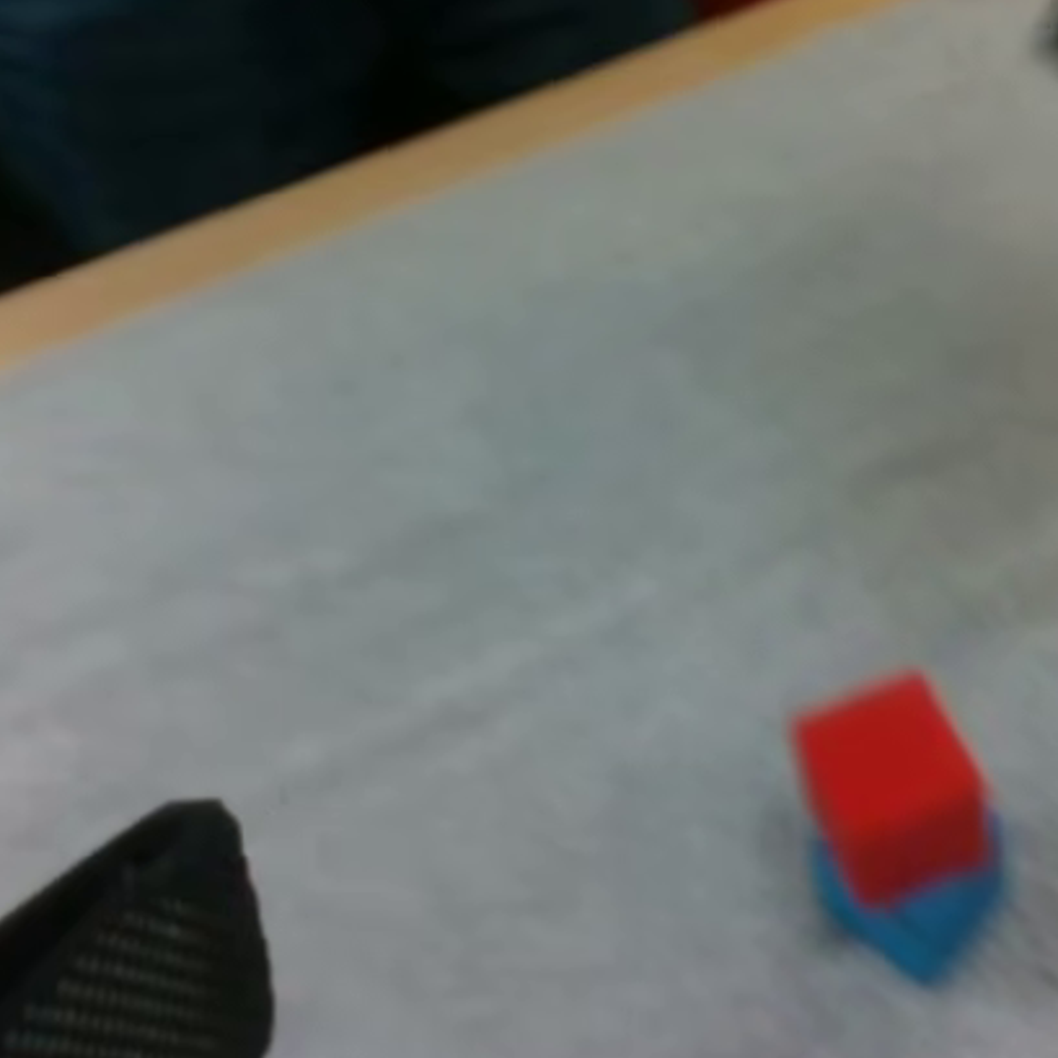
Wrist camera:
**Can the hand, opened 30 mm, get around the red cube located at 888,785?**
No.

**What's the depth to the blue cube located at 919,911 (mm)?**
403 mm.

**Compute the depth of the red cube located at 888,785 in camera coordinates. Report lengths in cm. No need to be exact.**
39 cm.

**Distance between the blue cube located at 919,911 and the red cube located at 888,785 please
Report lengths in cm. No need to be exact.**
4 cm.

